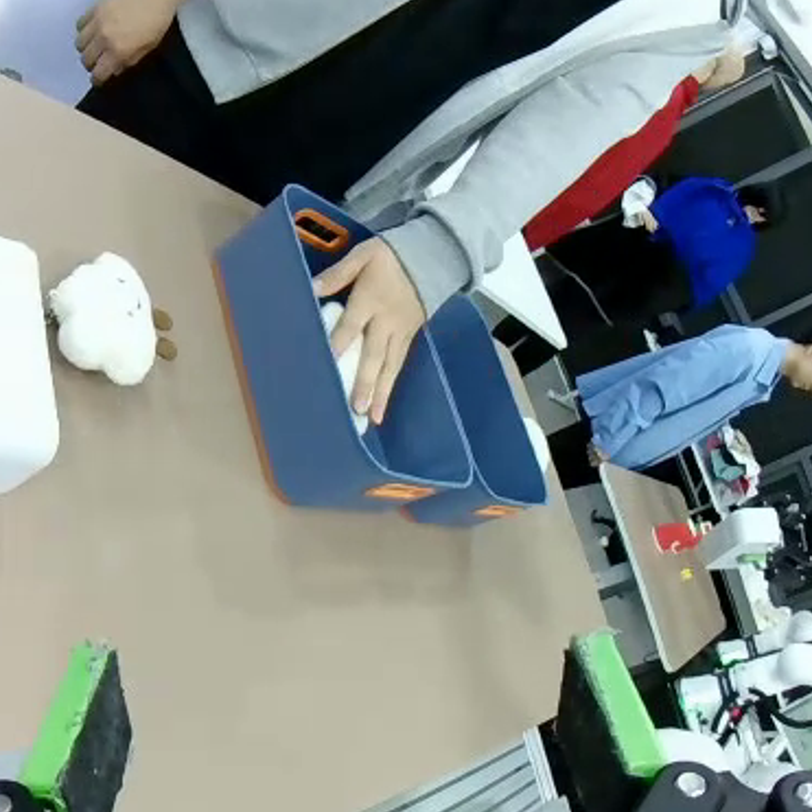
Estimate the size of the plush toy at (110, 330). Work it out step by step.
Actual size ≈ 8.7 cm
Edge pixels: (72, 272), (144, 380)
Apparent size = √((144 − 72)² + (380 − 272)²) = 130 px
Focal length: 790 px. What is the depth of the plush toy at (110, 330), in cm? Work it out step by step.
Distance = focal length × actual size ÷ apparent size = 790 × 8.7 ÷ 130 = 52.9 cm
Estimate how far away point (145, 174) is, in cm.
66.0
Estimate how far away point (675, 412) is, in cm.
247.1
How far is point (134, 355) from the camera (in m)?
0.502
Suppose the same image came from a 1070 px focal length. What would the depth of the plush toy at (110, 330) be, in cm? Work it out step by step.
Distance = focal length × actual size ÷ apparent size = 1070 × 8.7 ÷ 130 = 71.6 cm
